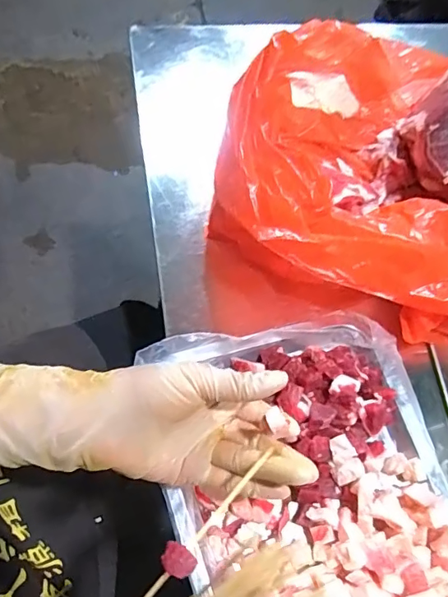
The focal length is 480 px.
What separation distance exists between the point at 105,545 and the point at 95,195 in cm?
80.4

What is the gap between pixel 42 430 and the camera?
259 mm

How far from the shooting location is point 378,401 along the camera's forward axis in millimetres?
359

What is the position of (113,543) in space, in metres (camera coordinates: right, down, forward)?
(-0.120, 0.266, 0.468)

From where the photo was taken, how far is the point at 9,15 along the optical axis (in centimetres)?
138.8

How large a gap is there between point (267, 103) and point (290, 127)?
0.306ft

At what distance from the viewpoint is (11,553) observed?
38.9 cm

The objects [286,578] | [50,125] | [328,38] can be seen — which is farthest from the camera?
[50,125]

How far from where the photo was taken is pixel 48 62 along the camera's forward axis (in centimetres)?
132.9

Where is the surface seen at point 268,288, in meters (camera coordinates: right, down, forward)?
(0.039, -0.002, 0.438)

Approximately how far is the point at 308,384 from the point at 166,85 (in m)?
0.344

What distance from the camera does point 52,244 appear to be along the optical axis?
3.446ft

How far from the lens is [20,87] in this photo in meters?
1.289

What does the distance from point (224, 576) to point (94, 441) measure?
5.67 inches

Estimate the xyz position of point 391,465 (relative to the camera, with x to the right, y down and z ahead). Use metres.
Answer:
(0.132, 0.133, 0.357)

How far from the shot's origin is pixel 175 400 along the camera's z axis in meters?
0.260

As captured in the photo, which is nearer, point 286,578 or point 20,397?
point 20,397

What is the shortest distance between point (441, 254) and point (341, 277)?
7.1cm

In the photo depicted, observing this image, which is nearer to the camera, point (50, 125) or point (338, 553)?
point (338, 553)

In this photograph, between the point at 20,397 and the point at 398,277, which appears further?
the point at 398,277

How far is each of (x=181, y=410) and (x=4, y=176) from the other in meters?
1.015

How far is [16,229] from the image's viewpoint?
1.050 metres

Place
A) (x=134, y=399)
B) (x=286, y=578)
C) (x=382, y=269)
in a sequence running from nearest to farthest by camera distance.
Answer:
(x=134, y=399)
(x=286, y=578)
(x=382, y=269)
